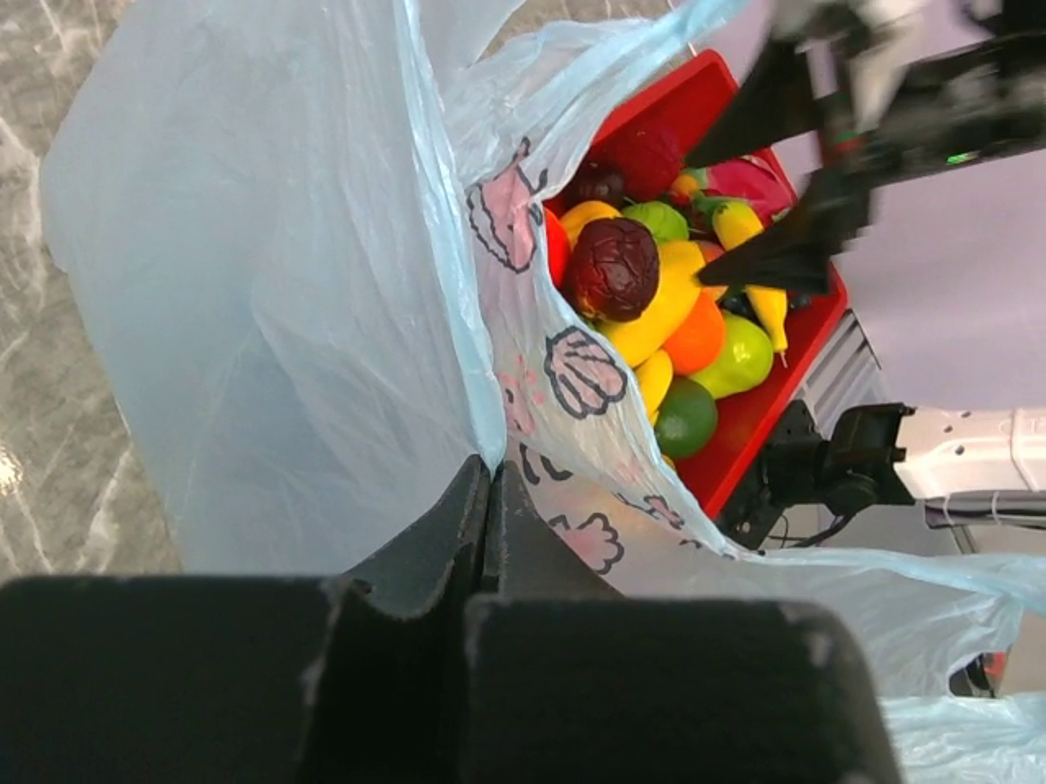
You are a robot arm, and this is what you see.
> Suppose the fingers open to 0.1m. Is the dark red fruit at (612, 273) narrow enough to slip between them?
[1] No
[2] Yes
2
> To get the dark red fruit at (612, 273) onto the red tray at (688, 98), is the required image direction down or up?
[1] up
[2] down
1
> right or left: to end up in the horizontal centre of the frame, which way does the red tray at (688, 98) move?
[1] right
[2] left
2
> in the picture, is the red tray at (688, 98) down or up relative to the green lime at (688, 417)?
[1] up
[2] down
1
